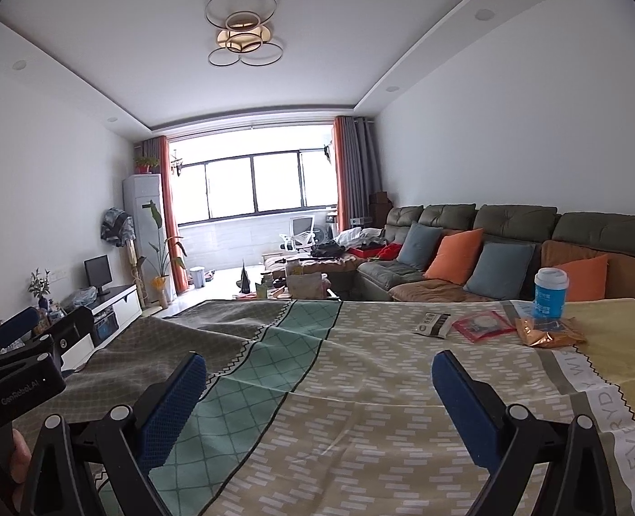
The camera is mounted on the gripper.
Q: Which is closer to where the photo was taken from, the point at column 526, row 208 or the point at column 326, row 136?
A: point at column 526, row 208
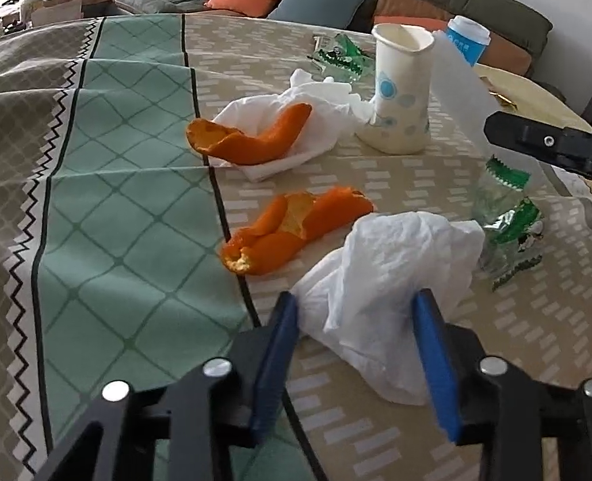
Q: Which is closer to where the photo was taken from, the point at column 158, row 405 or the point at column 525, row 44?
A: point at column 158, row 405
